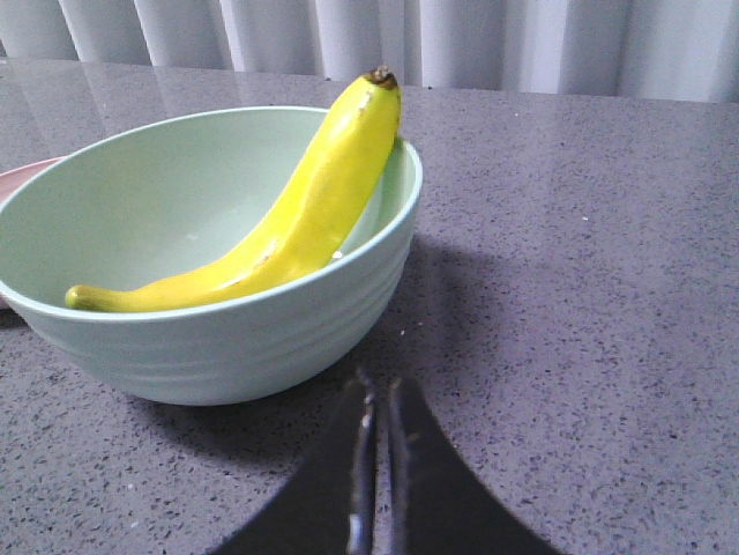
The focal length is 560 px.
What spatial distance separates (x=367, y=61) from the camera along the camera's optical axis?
691mm

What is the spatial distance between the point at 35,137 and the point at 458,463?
667 mm

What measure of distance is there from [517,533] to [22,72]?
3.225ft

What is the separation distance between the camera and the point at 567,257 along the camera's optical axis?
357 millimetres

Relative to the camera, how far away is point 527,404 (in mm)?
264

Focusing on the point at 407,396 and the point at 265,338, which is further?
the point at 265,338

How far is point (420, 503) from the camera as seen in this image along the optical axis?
0.232 feet

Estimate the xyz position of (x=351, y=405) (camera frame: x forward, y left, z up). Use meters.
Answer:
(0.099, 0.004, -0.024)

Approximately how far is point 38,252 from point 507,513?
0.27 meters

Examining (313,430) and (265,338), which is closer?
(265,338)

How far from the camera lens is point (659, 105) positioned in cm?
54.6

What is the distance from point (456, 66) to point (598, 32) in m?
0.15

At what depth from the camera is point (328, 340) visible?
0.23 meters

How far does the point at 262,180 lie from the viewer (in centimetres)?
35.3

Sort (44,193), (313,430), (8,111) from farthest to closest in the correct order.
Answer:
1. (8,111)
2. (44,193)
3. (313,430)

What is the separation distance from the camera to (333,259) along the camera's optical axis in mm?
302

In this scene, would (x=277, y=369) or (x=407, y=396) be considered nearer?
(x=407, y=396)

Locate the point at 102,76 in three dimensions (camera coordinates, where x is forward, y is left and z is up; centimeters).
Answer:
(78.0, 37.2, 25.8)

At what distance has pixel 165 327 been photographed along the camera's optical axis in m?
0.19

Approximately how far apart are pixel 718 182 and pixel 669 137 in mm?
85

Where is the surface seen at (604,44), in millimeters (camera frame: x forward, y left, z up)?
(574, -232, 222)

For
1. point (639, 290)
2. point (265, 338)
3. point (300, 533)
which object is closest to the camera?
point (300, 533)

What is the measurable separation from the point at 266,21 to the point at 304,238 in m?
0.53
